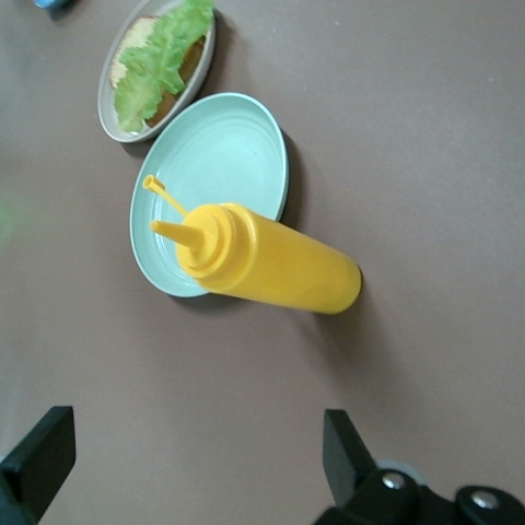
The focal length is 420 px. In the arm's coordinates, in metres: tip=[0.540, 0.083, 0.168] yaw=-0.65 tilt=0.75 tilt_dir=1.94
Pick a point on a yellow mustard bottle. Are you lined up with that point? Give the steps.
Yellow mustard bottle: pixel (240, 254)
Where the gripper would land if lowered straight down: (365, 395)
Error right in the image ~ 0.000 m
Error up in the image ~ 0.071 m
Image right, in the arm's axes = (cos(yaw), sin(yaw)) = (cos(-0.65), sin(-0.65)) = (0.796, -0.605)
Image up, in the arm's axes = (-sin(yaw), cos(yaw)) = (0.605, 0.796)
Move = error right * image right + error up * image up = 0.000 * (0.796, -0.605) + 0.071 * (0.605, 0.796) = (0.043, 0.057) m
Goal = tip + move = (0.540, 0.083) + (0.043, 0.057) = (0.583, 0.140) m
Distance to move = sqrt(0.043**2 + 0.057**2) = 0.071 m
Lined up (within 0.02 m)? 0.071 >= 0.02, so no
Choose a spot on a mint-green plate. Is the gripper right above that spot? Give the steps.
Mint-green plate: pixel (220, 153)
Where the gripper would land if lowered straight down: (365, 395)
Error right in the image ~ -0.127 m
Error up in the image ~ 0.228 m
Image right, in the arm's axes = (cos(yaw), sin(yaw)) = (cos(-0.65), sin(-0.65)) = (0.796, -0.605)
Image up, in the arm's axes = (-sin(yaw), cos(yaw)) = (0.605, 0.796)
Move = error right * image right + error up * image up = -0.127 * (0.796, -0.605) + 0.228 * (0.605, 0.796) = (0.037, 0.258) m
Goal = tip + move = (0.540, 0.083) + (0.037, 0.258) = (0.577, 0.341) m
Distance to move = sqrt(0.037**2 + 0.258**2) = 0.261 m
Lined up (within 0.02 m)? 0.261 >= 0.02, so no
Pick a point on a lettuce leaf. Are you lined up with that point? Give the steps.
Lettuce leaf: pixel (152, 65)
Where the gripper would land if lowered straight down: (365, 395)
Error right in the image ~ -0.190 m
Error up in the image ~ 0.343 m
Image right, in the arm's axes = (cos(yaw), sin(yaw)) = (cos(-0.65), sin(-0.65)) = (0.796, -0.605)
Image up, in the arm's axes = (-sin(yaw), cos(yaw)) = (0.605, 0.796)
Move = error right * image right + error up * image up = -0.190 * (0.796, -0.605) + 0.343 * (0.605, 0.796) = (0.056, 0.388) m
Goal = tip + move = (0.540, 0.083) + (0.056, 0.388) = (0.596, 0.471) m
Distance to move = sqrt(0.056**2 + 0.388**2) = 0.392 m
Lined up (within 0.02 m)? 0.392 >= 0.02, so no
